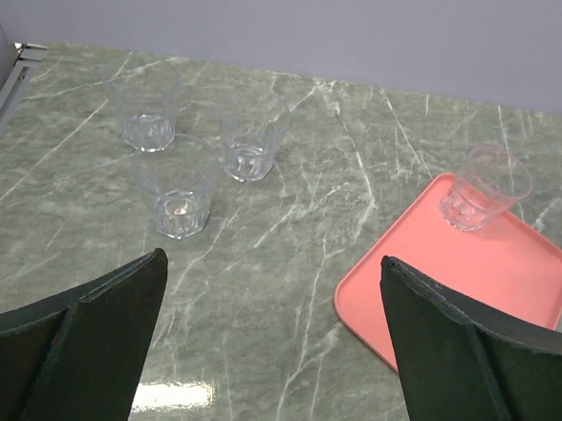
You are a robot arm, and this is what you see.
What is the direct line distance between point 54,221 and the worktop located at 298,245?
0.269 metres

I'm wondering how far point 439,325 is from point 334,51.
0.593 metres

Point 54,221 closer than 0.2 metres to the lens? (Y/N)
N

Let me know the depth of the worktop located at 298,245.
0.444 metres

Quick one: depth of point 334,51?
0.607 metres

